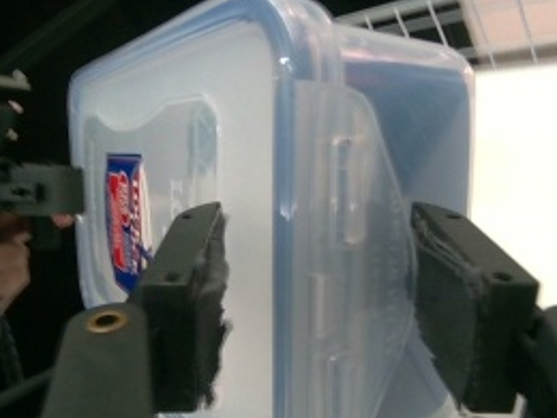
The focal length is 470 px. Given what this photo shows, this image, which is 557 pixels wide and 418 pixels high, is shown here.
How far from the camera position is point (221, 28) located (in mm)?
97

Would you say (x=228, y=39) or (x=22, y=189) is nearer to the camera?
(x=228, y=39)

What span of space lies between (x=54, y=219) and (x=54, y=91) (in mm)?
915

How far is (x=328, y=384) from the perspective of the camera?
8.9 cm

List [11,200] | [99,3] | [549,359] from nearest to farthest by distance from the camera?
1. [549,359]
2. [11,200]
3. [99,3]

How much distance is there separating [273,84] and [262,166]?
0.052 feet

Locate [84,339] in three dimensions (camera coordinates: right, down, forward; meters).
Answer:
(-0.026, 0.017, 0.062)

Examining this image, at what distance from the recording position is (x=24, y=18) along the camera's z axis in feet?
3.437

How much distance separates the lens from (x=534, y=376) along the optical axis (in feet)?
0.225

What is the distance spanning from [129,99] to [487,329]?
15.8 centimetres

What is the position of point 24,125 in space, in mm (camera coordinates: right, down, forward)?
(-577, -190, 1055)

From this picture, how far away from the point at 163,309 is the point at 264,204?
2.8 cm

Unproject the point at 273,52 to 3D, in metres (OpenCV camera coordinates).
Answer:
(-0.001, -0.027, 0.082)

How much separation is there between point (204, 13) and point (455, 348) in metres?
0.085

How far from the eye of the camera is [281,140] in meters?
0.081

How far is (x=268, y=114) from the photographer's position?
0.283 feet

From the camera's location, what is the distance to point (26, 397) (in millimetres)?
60

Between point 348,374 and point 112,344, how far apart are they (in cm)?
5.0

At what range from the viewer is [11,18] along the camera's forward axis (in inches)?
40.76

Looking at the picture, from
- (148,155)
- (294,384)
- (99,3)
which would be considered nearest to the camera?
(294,384)

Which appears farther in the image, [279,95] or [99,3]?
[99,3]

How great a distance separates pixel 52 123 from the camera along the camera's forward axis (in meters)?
1.090

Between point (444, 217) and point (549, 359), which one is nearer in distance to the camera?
point (549, 359)
